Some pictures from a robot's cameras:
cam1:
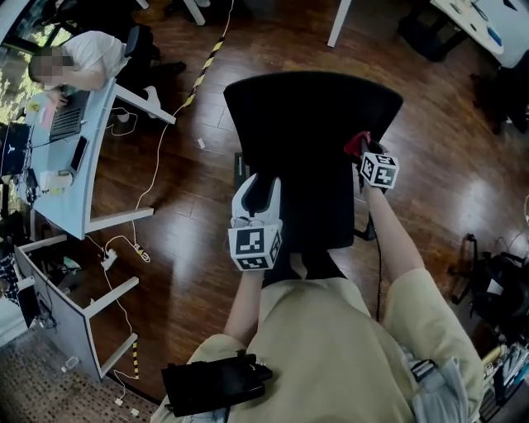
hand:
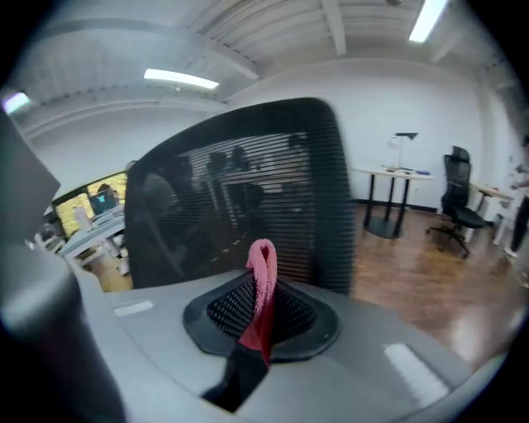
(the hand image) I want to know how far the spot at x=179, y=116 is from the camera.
224.5 centimeters
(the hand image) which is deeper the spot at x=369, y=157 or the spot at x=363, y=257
The spot at x=369, y=157
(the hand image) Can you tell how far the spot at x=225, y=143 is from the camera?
14.8 centimeters
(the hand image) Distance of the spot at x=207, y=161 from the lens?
16.1 centimeters
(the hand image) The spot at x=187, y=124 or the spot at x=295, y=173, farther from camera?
The spot at x=187, y=124
